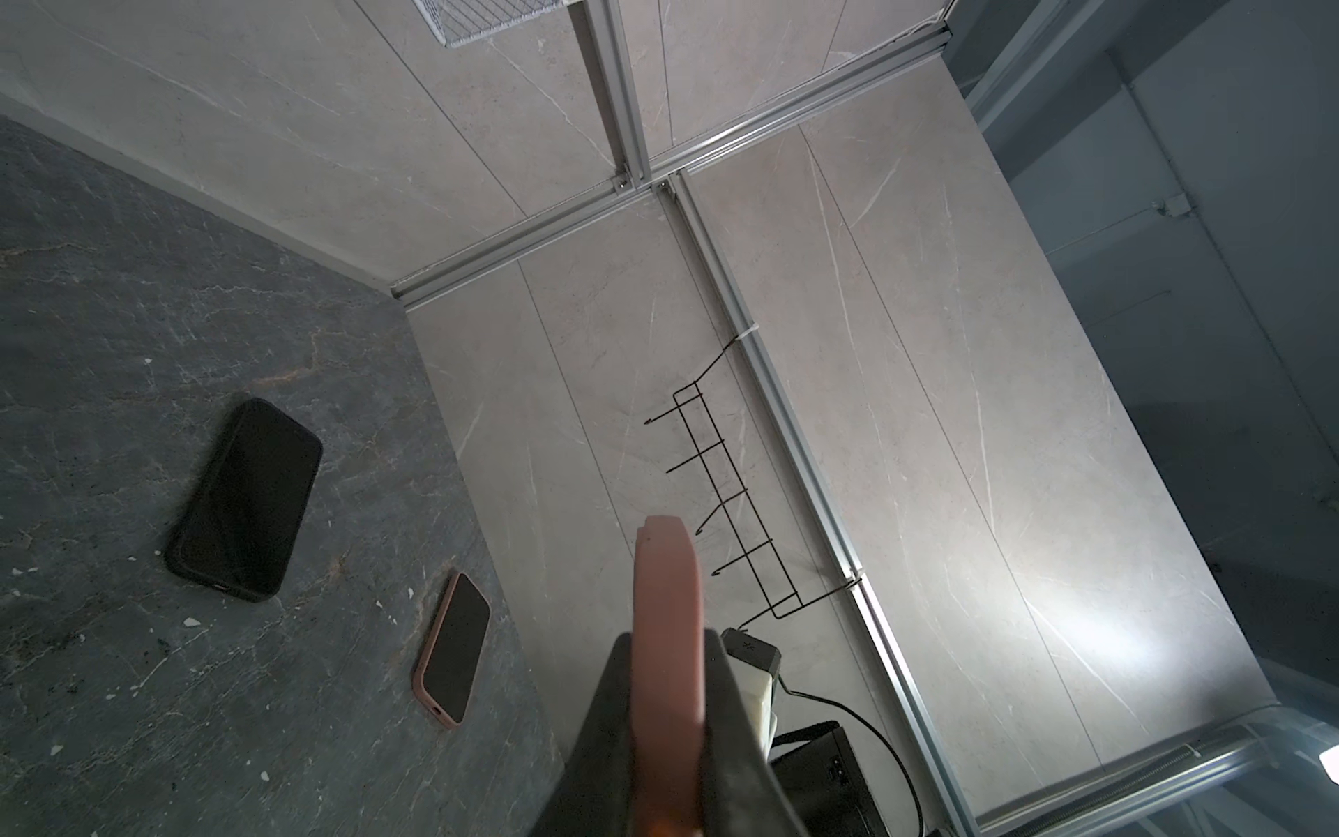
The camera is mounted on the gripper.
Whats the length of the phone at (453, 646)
Approx. 14.7cm
